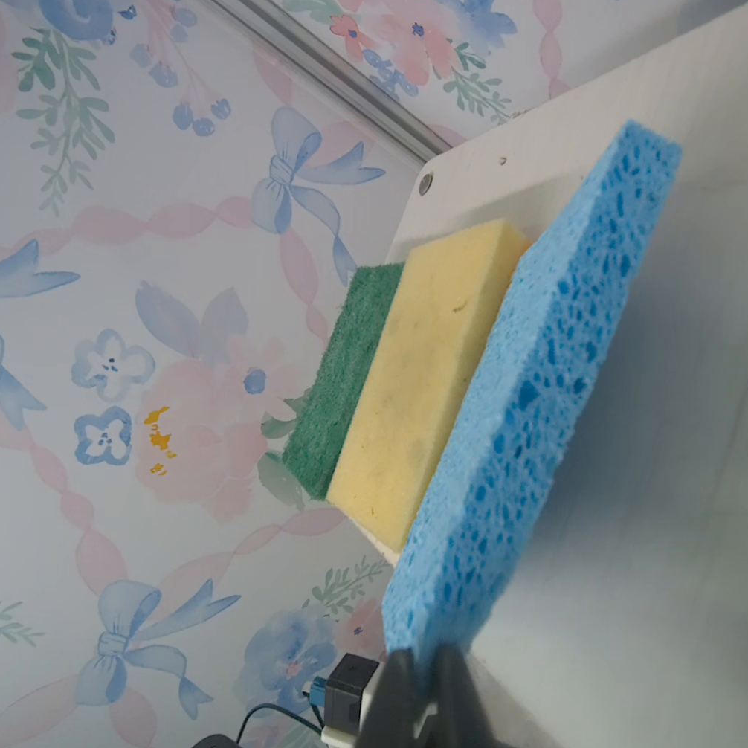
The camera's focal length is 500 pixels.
Q: Is it false that the light blue sponge seen at (x=553, y=331) is closer to the camera than the yellow sponge seen at (x=459, y=269)?
A: no
Q: Suppose the image is cut down the middle and the two halves trade places. Would the light blue sponge seen at (x=553, y=331) then sit in the left-hand half?
A: yes
Q: Would nudging the camera rightward bring the light blue sponge seen at (x=553, y=331) closer to the middle of the view?
A: yes
Q: Towing the light blue sponge seen at (x=553, y=331) and the yellow sponge seen at (x=459, y=269) away from the lens together, is the light blue sponge seen at (x=553, y=331) the trailing one?
A: yes
